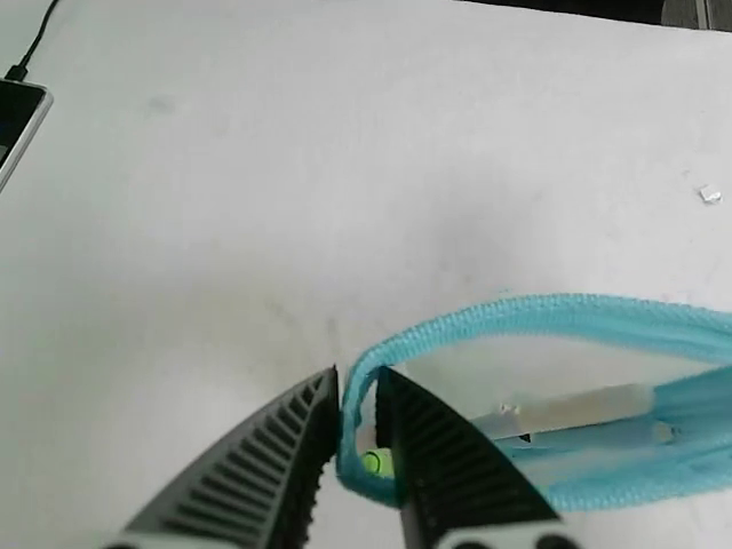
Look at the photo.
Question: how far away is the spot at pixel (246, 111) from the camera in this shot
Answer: 12.7in

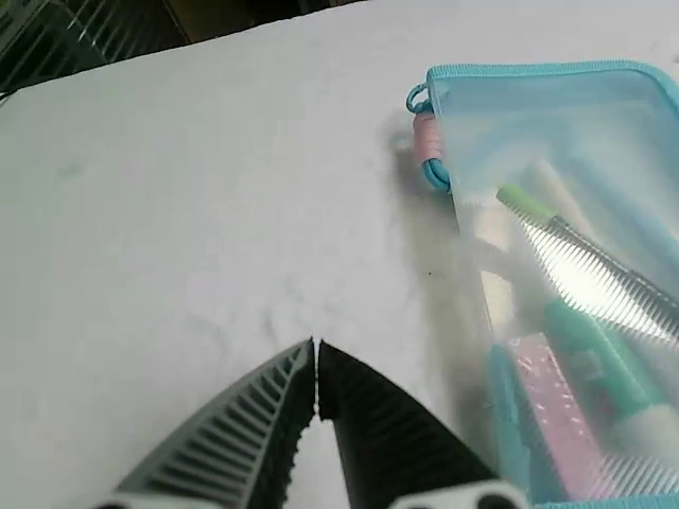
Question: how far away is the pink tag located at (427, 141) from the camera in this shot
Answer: 9.5in

